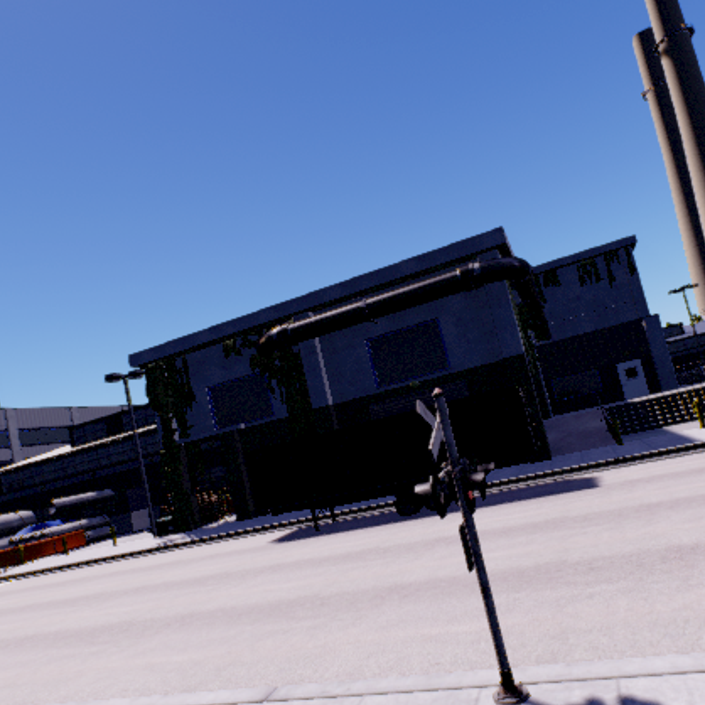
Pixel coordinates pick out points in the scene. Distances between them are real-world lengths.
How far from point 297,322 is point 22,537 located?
97.0ft

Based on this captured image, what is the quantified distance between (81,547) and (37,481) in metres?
11.5

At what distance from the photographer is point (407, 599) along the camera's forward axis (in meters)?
9.14

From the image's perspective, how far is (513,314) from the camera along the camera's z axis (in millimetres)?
24550

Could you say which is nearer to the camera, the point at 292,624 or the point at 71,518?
the point at 292,624

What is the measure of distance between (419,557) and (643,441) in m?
14.8

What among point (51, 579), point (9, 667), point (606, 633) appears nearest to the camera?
point (606, 633)

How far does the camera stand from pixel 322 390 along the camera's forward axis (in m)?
27.9

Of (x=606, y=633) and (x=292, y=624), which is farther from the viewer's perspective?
(x=292, y=624)

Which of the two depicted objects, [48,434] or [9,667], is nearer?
[9,667]

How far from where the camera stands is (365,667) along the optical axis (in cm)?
675

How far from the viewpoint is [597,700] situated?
14.0 feet

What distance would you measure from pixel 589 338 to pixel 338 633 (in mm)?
32871

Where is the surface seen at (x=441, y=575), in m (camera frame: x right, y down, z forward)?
(1.74, 4.37, 10.11)

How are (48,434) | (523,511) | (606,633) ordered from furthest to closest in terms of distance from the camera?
(48,434), (523,511), (606,633)

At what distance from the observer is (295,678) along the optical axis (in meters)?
6.91

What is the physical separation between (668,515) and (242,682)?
28.7 ft

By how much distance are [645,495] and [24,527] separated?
47904 millimetres

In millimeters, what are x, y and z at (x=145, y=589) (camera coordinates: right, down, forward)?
(-6325, 7365, 16469)

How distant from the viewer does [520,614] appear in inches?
284

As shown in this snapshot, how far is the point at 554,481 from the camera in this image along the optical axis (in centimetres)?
1859

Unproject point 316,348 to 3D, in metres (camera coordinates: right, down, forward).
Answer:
(-1.79, -0.10, 28.26)

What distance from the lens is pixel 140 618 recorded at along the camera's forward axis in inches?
501
